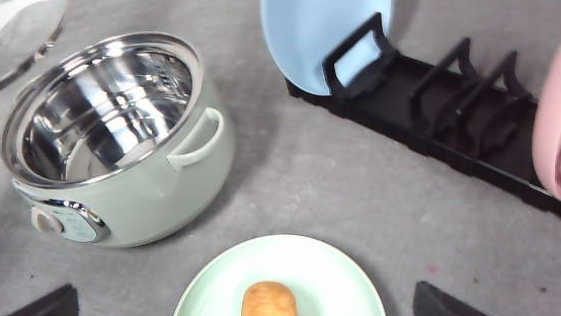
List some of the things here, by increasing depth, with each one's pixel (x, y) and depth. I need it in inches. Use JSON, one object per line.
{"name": "black dish rack", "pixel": [481, 127], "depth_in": 19.6}
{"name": "light green electric pot", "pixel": [126, 141], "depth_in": 23.8}

